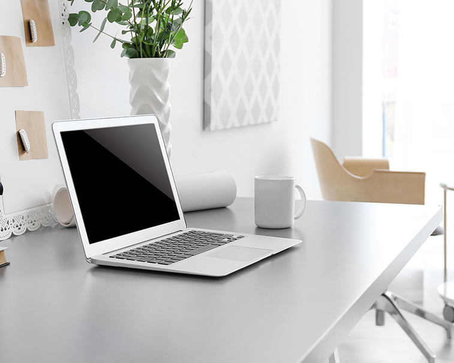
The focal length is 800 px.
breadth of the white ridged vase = 0.08 m
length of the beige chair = 0.92 m
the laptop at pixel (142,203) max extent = 0.37 m
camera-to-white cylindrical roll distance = 1.63 m
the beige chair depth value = 2.98 m
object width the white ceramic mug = 0.09 m
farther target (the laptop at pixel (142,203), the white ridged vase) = The white ridged vase
